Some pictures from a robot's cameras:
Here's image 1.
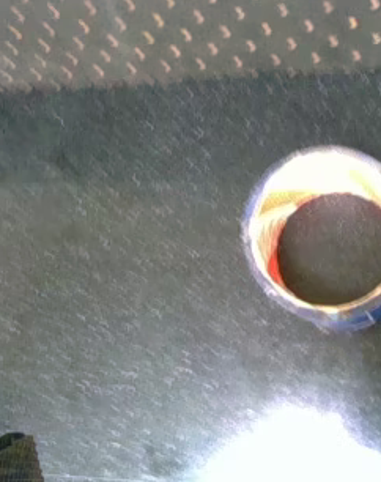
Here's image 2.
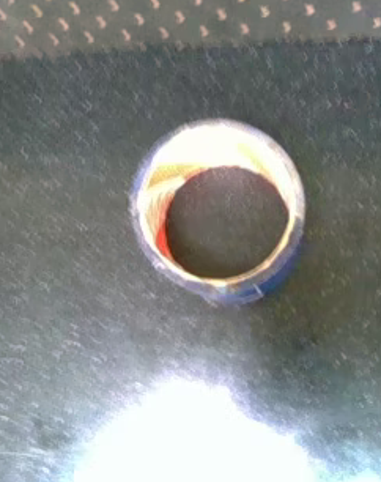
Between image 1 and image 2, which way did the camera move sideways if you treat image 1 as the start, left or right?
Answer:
right
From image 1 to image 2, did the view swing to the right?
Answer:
yes
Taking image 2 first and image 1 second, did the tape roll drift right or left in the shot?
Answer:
right
